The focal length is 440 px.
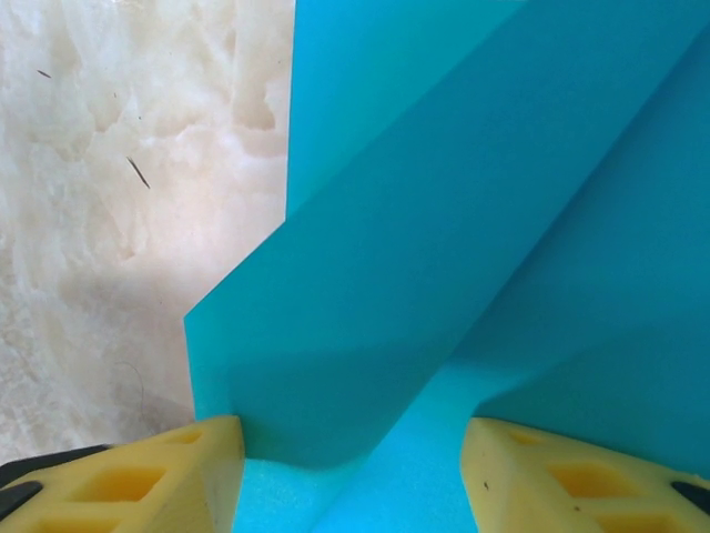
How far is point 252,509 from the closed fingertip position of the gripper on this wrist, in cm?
4.1

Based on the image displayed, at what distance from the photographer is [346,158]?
0.297 ft

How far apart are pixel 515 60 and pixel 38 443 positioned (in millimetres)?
372

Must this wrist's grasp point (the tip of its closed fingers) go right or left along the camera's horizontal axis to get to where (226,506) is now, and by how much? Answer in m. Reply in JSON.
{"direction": "left", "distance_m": 0.025}

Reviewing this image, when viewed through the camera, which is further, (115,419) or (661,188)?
(115,419)

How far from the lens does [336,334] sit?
0.085 m

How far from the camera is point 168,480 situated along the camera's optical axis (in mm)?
65

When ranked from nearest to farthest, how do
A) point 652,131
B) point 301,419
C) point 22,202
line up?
point 652,131 < point 301,419 < point 22,202

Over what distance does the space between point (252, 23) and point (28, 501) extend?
0.099 metres

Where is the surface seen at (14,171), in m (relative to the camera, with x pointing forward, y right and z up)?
(0.201, -0.159, 0.046)

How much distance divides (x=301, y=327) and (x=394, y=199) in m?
0.031

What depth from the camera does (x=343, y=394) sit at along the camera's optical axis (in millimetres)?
89

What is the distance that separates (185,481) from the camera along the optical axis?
0.065 m

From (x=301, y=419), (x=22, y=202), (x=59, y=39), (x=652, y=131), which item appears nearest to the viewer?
(x=652, y=131)

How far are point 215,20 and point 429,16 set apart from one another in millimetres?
58

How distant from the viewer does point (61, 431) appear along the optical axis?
0.262 m

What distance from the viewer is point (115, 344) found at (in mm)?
184

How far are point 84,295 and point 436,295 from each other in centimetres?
17.4

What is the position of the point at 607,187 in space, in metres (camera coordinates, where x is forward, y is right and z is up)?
(0.066, 0.038, 0.013)

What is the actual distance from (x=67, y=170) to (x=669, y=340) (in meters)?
0.199

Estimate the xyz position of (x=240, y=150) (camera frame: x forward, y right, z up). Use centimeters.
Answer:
(11.1, -2.9, 3.1)

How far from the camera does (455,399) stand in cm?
8.8

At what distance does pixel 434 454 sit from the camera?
0.094 m

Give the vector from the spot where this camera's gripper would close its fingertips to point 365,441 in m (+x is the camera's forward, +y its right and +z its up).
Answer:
(0.001, 0.002, -0.002)

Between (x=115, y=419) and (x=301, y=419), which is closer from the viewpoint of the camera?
(x=301, y=419)

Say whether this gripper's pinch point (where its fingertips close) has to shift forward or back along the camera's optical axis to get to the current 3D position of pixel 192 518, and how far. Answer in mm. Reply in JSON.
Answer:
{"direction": "back", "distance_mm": 26}

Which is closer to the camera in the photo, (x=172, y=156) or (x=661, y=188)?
(x=661, y=188)
